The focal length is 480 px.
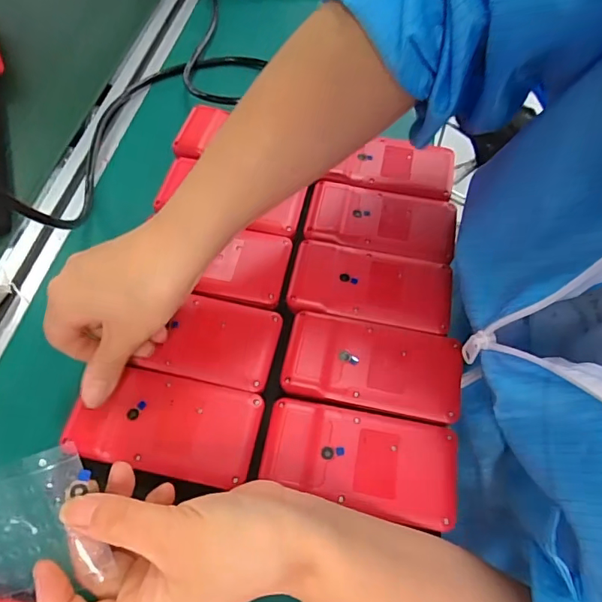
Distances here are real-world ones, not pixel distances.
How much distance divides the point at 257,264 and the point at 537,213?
0.20 metres

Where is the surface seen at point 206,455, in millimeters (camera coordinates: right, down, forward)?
(-59, 96, 299)

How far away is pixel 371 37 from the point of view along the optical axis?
0.24 m

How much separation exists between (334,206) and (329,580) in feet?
0.89

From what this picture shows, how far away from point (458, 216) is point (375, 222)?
70 mm

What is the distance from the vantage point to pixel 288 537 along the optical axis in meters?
0.23

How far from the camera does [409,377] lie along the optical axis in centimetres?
32.8

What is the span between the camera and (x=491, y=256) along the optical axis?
28.5cm

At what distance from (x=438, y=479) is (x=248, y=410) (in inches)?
4.93

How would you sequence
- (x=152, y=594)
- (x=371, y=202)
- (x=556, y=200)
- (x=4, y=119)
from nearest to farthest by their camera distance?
(x=152, y=594) < (x=556, y=200) < (x=371, y=202) < (x=4, y=119)

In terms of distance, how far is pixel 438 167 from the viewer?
0.42 meters

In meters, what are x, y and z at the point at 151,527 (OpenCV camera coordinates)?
(-0.067, 0.102, 0.217)

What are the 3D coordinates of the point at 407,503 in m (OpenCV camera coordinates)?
(0.064, 0.120, 0.287)

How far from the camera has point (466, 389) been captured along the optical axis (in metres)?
0.35

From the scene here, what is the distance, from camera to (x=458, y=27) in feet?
0.75

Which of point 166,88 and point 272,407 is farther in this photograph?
point 166,88

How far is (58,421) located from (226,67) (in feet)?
1.30

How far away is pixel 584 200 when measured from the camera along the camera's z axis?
23.9cm

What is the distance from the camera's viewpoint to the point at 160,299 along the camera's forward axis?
0.28 metres

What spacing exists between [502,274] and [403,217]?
132 mm

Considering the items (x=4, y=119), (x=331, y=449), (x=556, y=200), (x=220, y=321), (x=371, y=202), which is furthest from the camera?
(x=4, y=119)

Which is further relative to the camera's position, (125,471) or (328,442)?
(328,442)

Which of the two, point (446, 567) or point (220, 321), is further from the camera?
point (220, 321)
